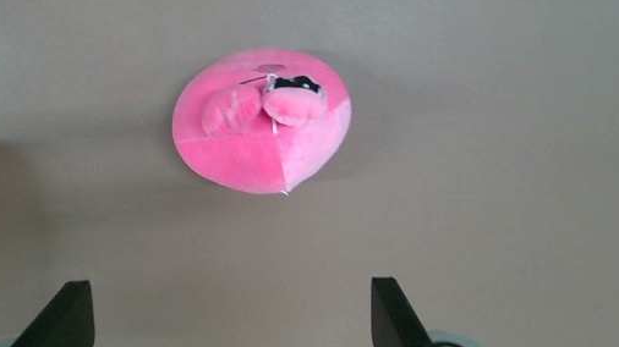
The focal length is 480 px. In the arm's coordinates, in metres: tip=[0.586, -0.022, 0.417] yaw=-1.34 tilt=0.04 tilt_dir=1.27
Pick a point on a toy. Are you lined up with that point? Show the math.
Toy: at (262, 119)
Going straight down, the gripper lands at: (259, 152)
Error right in the picture ≈ 0.003 m
Error up in the picture ≈ 0.032 m
Picture right, in the arm's axes = (cos(yaw), sin(yaw)) = (cos(-1.34), sin(-1.34)) = (0.229, -0.973)
Picture up, in the arm's axes = (-sin(yaw), cos(yaw)) = (0.973, 0.229)
Move = error right · picture right + error up · picture up = 0.003 · (0.229, -0.973) + 0.032 · (0.973, 0.229) = (0.032, 0.004) m
Goal = tip + move = (0.586, -0.022) + (0.032, 0.004) = (0.618, -0.018) m
Distance to move = √(0.032² + 0.004²) = 0.032 m
Lined up (within 0.02 m)? 0.032 ≥ 0.02, so no
